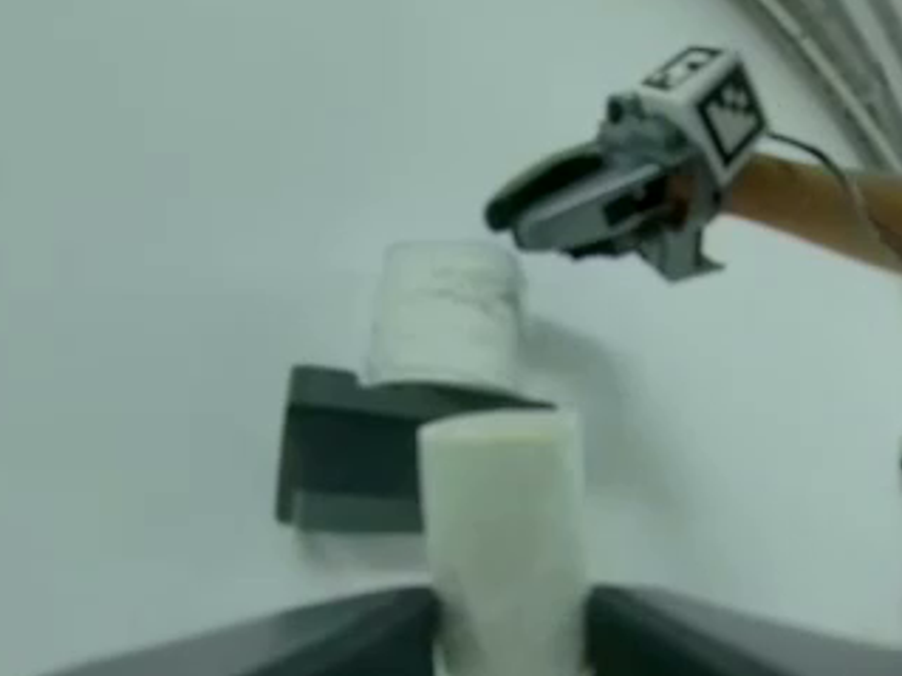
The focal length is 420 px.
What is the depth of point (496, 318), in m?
0.256
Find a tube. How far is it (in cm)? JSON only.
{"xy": [507, 592], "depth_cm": 8.8}
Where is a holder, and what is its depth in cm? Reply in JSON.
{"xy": [346, 456], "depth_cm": 28.8}
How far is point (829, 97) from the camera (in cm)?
139.1
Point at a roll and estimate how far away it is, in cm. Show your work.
Pixel: (442, 312)
Endpoints: (370, 313), (520, 319)
Size in pixels = √((520 − 370)² + (319 − 313)²) = 150 px
Actual size ≈ 9.3 cm
Depth = focal length × actual size / size in pixels = 420 × 9.3 / 150 = 26.0 cm
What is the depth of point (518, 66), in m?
0.447
